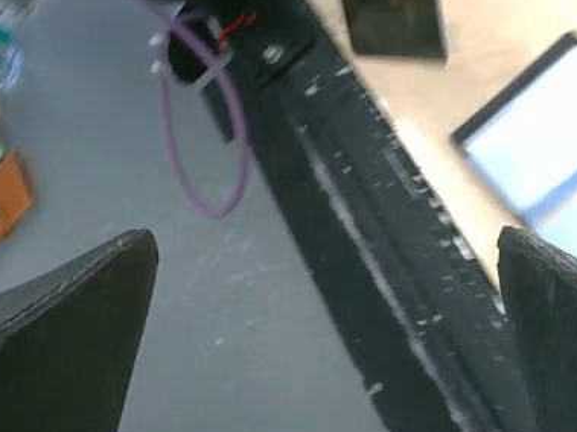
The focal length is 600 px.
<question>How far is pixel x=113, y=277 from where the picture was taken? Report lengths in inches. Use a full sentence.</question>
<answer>Pixel x=113, y=277 is at a depth of 4.9 inches.</answer>
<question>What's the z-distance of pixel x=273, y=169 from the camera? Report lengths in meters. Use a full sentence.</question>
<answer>In this image, the depth of pixel x=273, y=169 is roughly 0.482 meters.</answer>
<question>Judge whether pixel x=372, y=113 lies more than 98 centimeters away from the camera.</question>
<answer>No.</answer>
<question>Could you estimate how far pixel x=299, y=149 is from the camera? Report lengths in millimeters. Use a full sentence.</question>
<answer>Pixel x=299, y=149 has a depth from the camera of 470 millimeters.</answer>
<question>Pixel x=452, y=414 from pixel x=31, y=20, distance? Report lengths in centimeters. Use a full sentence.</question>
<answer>As the crow flies, pixel x=452, y=414 to pixel x=31, y=20 is 66.2 centimeters.</answer>
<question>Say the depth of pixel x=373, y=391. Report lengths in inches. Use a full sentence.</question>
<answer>Pixel x=373, y=391 has a depth from the camera of 16.0 inches.</answer>
